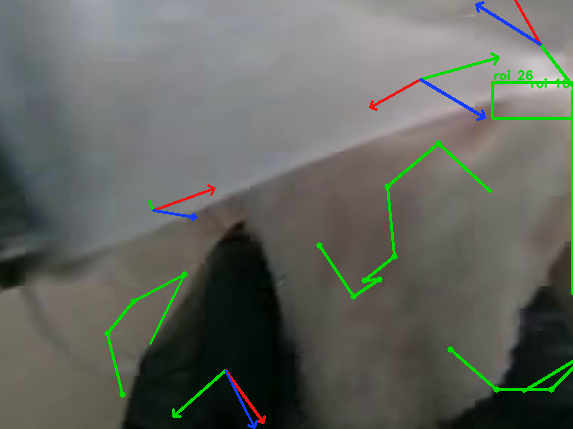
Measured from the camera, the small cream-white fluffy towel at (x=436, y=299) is 5.8 cm away.
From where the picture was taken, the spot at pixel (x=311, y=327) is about 6.4 cm away.
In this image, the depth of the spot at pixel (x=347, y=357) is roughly 6.2 cm.
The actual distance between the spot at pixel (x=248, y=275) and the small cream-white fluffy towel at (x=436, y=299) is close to 2.1 cm.
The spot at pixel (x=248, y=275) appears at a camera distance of 6.5 cm.
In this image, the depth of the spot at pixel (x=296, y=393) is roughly 6.7 cm.
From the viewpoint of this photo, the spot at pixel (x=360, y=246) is 6.1 cm away.
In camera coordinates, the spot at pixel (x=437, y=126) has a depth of 6.2 cm.
